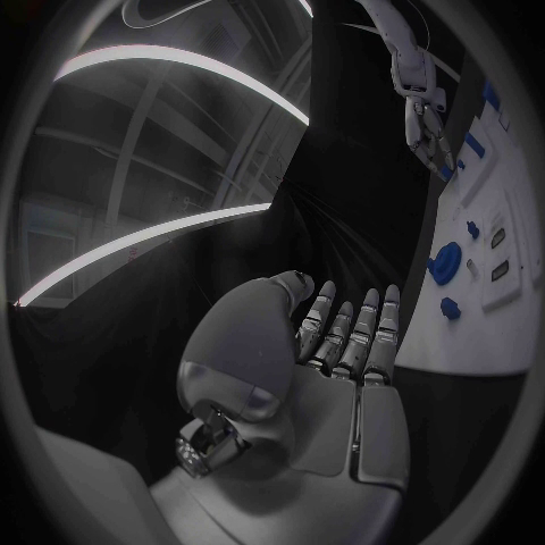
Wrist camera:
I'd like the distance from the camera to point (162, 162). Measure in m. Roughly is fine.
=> 1.6
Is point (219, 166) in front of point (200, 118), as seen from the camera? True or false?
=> false
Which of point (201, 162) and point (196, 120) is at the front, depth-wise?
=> point (196, 120)
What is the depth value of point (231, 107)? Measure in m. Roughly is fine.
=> 1.8
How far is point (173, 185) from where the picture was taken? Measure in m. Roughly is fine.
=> 1.9
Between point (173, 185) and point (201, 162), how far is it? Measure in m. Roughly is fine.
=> 0.5
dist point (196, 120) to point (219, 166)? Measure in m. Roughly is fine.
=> 0.7
